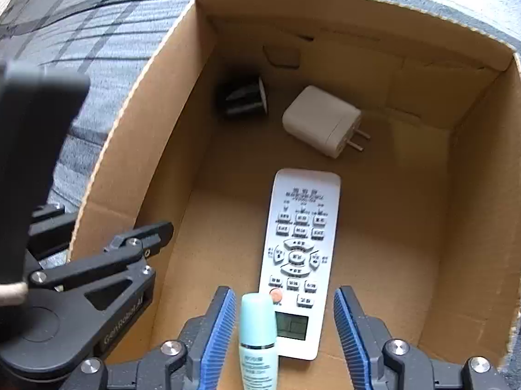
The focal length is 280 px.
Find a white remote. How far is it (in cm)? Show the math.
Position in the image: (305, 199)
Endpoints: (284, 355), (308, 170)
Size in pixels = √((308 - 284)² + (355 - 170)²) = 187 px
Actual size ≈ 13.3 cm
Distance from the camera = focal length × actual size / size in pixels = 280 × 13.3 / 187 = 19.9 cm
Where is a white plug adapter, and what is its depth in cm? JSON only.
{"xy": [318, 118], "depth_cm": 20.3}
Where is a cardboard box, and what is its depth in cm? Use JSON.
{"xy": [435, 220], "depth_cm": 20.2}
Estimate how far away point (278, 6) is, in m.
0.14
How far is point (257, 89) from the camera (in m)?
0.21
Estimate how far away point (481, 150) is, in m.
0.16
